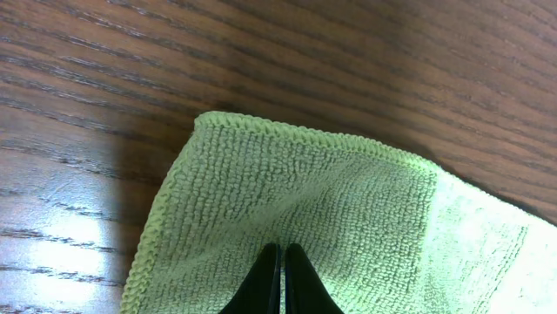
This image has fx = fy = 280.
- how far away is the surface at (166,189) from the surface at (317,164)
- around 4.5 centimeters
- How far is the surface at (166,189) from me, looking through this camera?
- around 7.9 centimeters
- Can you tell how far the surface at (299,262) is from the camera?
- around 7.6 centimeters
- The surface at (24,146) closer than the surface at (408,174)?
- yes
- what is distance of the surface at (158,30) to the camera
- around 7.5 centimeters
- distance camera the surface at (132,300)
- around 8.3 centimeters
